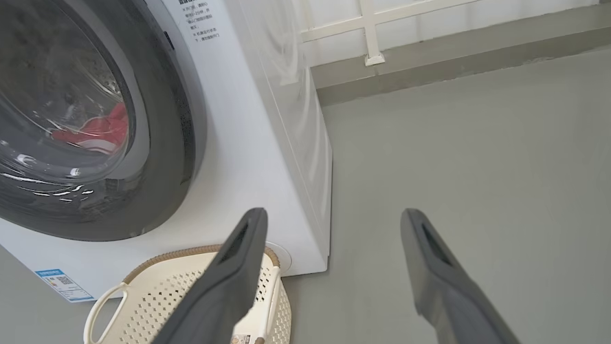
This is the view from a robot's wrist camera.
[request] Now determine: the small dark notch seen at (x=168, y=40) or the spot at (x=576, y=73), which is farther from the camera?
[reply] The spot at (x=576, y=73) is the more distant one.
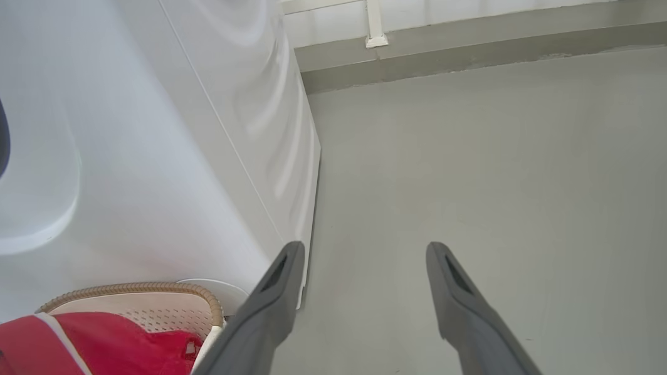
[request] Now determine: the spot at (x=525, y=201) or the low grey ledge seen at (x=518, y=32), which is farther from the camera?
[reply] The low grey ledge seen at (x=518, y=32) is the more distant one.
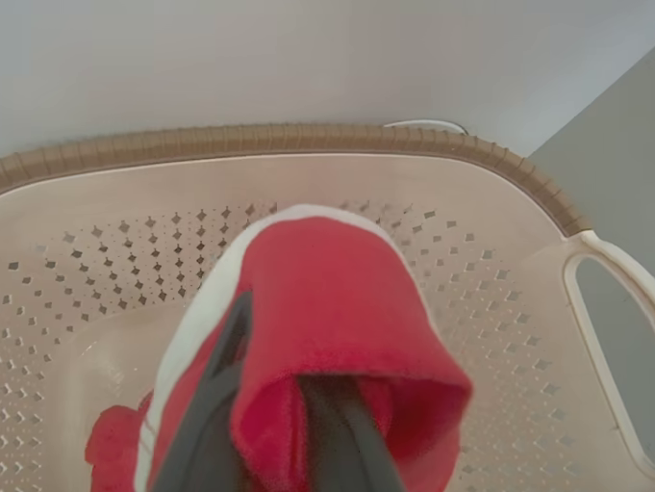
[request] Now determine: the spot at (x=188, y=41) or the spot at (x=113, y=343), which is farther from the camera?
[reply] The spot at (x=113, y=343) is the more distant one.
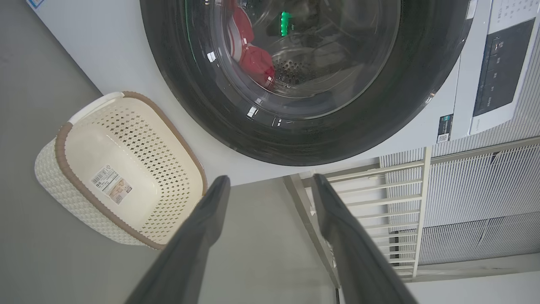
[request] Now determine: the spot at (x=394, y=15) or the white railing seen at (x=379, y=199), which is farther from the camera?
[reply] The white railing seen at (x=379, y=199) is the more distant one.
